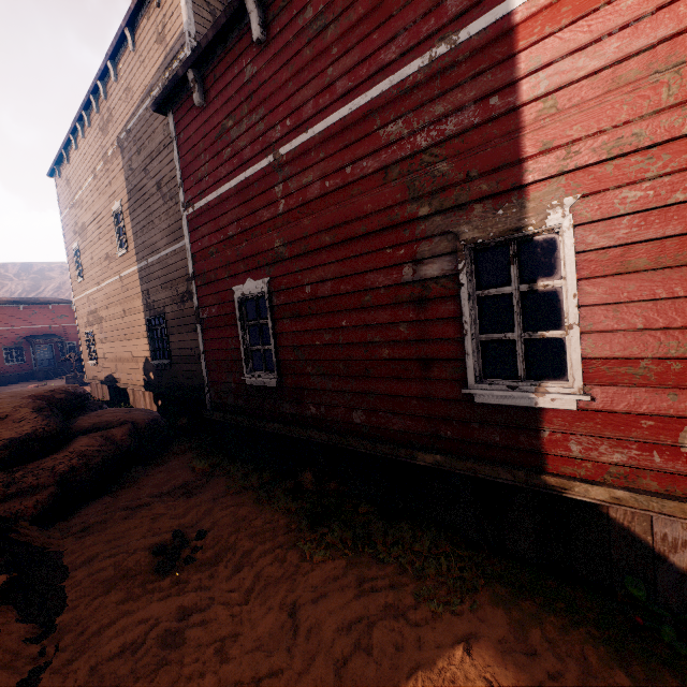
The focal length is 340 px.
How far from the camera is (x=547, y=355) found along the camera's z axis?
9688 millimetres

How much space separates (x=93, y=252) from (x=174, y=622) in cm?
1536

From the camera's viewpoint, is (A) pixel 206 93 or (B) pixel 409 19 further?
(A) pixel 206 93

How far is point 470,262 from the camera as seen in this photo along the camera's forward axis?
335 centimetres

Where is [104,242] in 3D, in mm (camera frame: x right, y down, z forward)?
(-9088, -3860, 13070)

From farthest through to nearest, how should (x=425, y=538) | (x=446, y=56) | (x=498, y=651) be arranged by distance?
(x=425, y=538) → (x=446, y=56) → (x=498, y=651)

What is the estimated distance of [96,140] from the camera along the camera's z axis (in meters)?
12.4

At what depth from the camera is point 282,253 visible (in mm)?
5078

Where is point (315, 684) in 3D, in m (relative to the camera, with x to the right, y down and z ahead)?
(-0.20, 2.45, 2.47)

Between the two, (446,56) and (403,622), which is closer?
(403,622)

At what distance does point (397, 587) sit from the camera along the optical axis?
10.7ft

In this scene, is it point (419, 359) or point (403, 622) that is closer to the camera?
point (403, 622)

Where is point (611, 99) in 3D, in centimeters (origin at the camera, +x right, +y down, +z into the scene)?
(195, -178, 250)

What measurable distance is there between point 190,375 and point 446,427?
315 inches

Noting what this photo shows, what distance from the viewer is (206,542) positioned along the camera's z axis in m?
4.28

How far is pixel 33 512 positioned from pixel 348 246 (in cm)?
579

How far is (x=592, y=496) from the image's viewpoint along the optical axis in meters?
2.80

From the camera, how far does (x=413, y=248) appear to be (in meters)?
3.69

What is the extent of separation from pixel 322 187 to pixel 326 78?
48.4 inches

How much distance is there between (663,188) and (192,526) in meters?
6.07

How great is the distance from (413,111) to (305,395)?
377 centimetres

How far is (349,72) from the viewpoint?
3.97 meters

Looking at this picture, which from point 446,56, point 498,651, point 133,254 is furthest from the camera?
point 133,254
